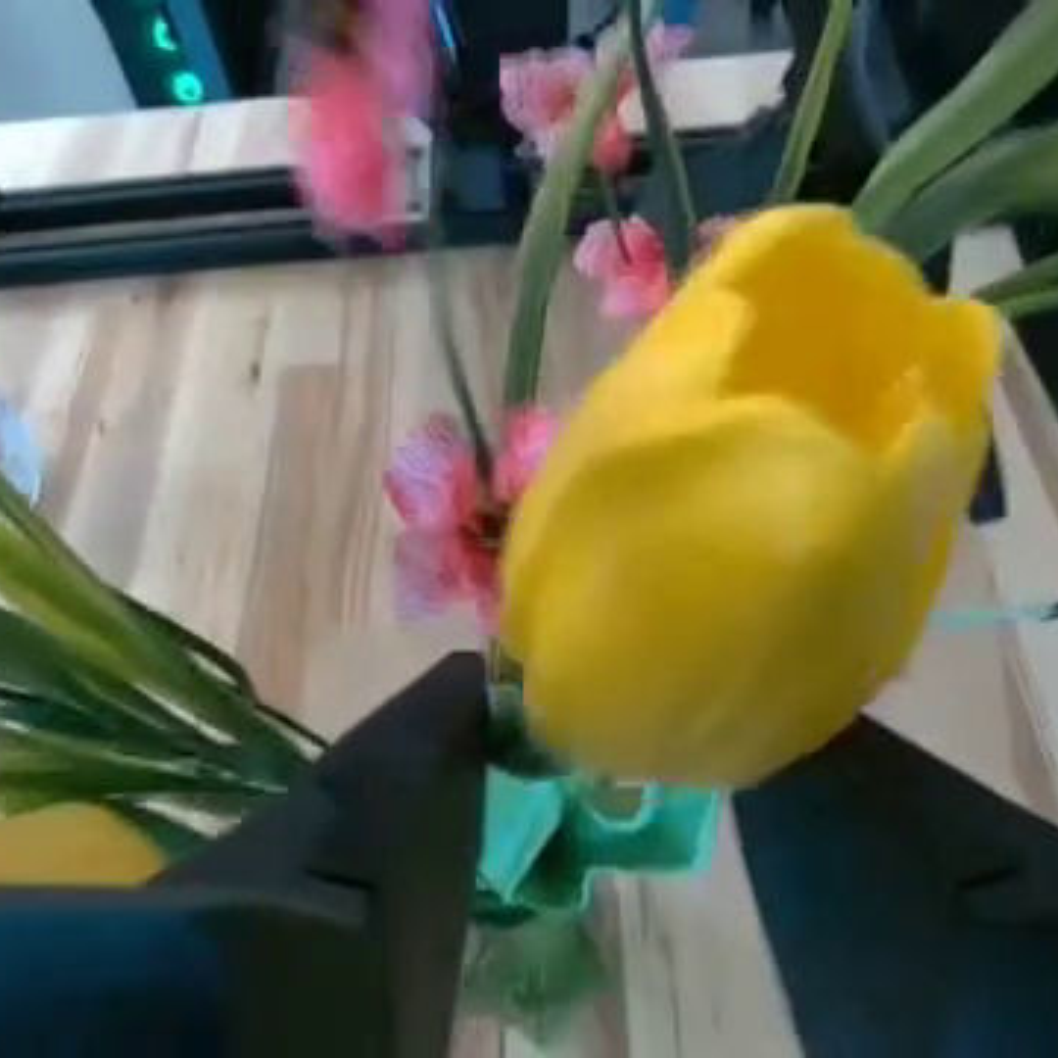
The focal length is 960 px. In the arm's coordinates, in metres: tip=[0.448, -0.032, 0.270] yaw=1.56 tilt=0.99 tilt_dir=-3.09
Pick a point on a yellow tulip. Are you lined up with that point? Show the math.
Yellow tulip: at (759, 530)
Where the gripper would land if it went straight down: (617, 703)
Gap right in the picture ≈ 0.011 m
Gap up in the picture ≈ -0.010 m (measured in the arm's xy plane; from this camera angle, the point appears above the landing spot)
Picture right, in the arm's axes = (cos(yaw), sin(yaw)) = (cos(1.56), sin(1.56)) = (0.011, 1.000)
Picture up, in the arm's axes = (-sin(yaw), cos(yaw)) = (-1.000, 0.011)
Move = gap right * picture right + gap up * picture up = 0.011 * (0.011, 1.000) + (-0.010) * (-1.000, 0.011) = (0.010, 0.011) m
Target = tip + move = (0.448, -0.032) + (0.010, 0.011) = (0.458, -0.021) m
Distance to move = sqrt(0.010^2 + 0.011^2) = 0.015 m
Lined up (within 0.02 m)? 0.015 < 0.02, so yes
